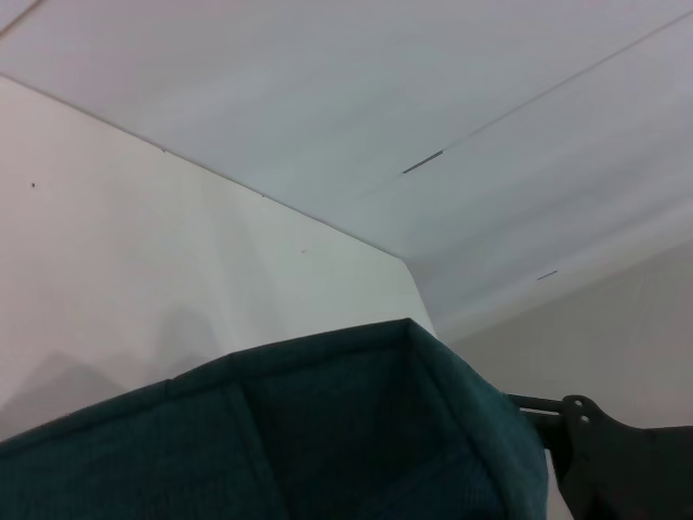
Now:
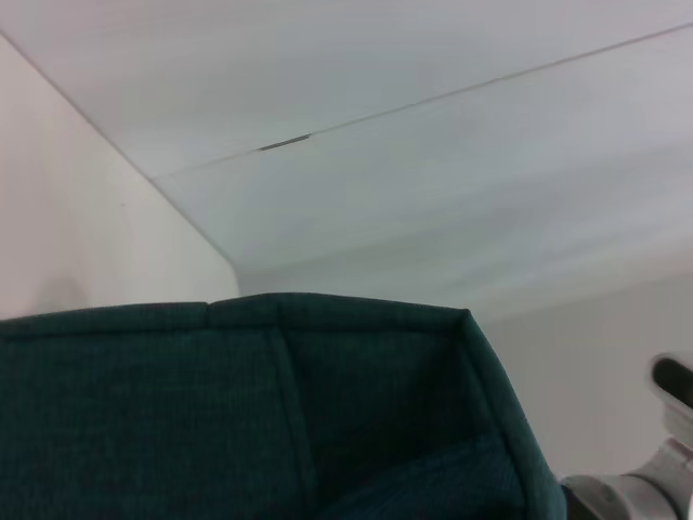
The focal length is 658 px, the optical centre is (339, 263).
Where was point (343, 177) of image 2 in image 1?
[484, 170]
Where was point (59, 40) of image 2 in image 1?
[230, 152]
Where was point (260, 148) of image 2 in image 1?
[403, 172]
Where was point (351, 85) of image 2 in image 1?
[468, 105]
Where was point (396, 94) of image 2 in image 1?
[513, 98]
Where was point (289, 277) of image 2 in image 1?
[459, 257]
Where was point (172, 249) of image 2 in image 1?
[350, 270]
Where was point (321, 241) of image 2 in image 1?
[479, 222]
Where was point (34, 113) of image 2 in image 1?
[226, 211]
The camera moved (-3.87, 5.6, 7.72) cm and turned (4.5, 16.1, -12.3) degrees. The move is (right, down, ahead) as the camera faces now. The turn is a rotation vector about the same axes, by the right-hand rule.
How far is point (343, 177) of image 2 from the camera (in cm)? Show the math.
In image 1: (484, 170)
Lens distortion: small
With the camera's turn undone = (484, 170) rotated by (-4.5, -16.1, 12.3) degrees = (308, 236)
Shift in y = 236 - 177 = 59 px
Pixels from centre = 236 - 263 = -27 px
Depth = (focal length * move down - pixels from centre * move ahead) / shift = (658 * 5.6 - (-27) * 7.72) / 59 = (3684.8 - (-208.44)) / 59 = 3893.24 / 59 = 66.0 cm
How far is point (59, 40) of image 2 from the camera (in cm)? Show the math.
In image 1: (230, 152)
Lens distortion: small
With the camera's turn undone = (230, 152) rotated by (-4.5, -16.1, 12.3) degrees = (53, 154)
Shift in y = 154 - 40 = 114 px
Pixels from centre = 154 - 263 = -109 px
Depth = (focal length * move down - pixels from centre * move ahead) / shift = (658 * 5.6 - (-109) * 7.72) / 114 = (3684.8 - (-841.48)) / 114 = 4526.28 / 114 = 39.7 cm
